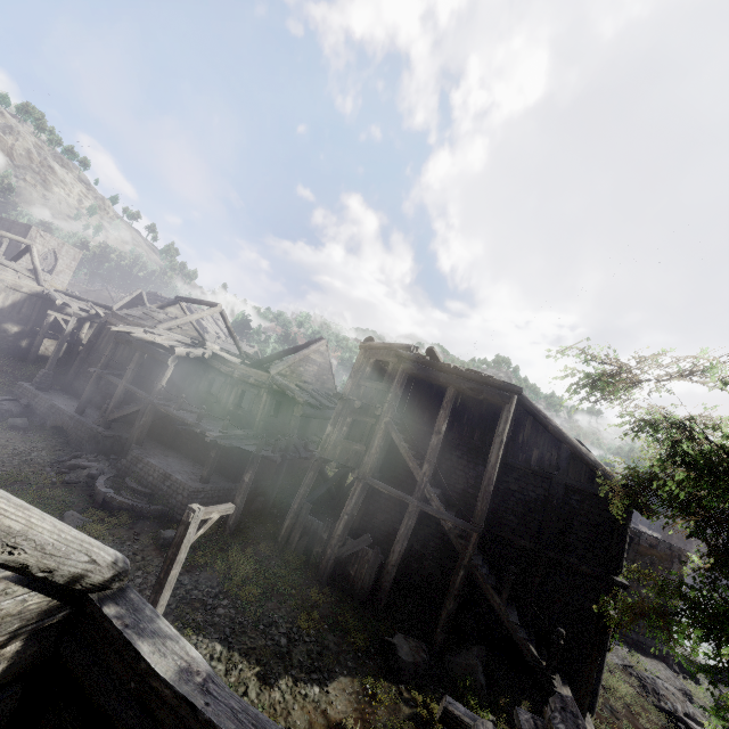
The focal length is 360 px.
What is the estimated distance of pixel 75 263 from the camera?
46000 mm

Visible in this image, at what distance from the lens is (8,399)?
2105 cm

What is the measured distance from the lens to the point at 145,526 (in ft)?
46.9

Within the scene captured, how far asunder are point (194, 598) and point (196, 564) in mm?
1637

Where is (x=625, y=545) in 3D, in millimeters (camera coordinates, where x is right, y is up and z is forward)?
(9760, -6741, 13609)

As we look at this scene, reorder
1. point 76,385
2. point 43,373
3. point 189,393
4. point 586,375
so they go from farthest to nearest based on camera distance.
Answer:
1. point 76,385
2. point 43,373
3. point 189,393
4. point 586,375

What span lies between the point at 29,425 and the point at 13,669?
22.0 m

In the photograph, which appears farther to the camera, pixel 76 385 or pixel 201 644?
pixel 76 385

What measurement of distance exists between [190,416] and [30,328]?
1989cm

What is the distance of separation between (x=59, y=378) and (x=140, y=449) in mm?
14778

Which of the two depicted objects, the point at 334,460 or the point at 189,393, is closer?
the point at 334,460

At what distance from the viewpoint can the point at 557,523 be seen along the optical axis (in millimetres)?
14516

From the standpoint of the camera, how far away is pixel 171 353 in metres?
18.8

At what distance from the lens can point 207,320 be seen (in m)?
57.2

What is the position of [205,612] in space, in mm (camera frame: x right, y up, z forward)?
(-4925, -7678, 11297)

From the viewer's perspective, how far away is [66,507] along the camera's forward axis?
14117 millimetres

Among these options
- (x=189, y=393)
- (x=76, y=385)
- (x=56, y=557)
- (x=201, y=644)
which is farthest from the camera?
(x=76, y=385)

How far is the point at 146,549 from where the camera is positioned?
13.1 metres

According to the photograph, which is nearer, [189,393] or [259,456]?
[259,456]

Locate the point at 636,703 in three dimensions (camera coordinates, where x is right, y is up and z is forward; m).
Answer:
(11.24, -14.02, 15.08)

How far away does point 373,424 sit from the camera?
51.8ft

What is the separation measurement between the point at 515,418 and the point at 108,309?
3317cm

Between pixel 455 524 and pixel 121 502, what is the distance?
13.1m
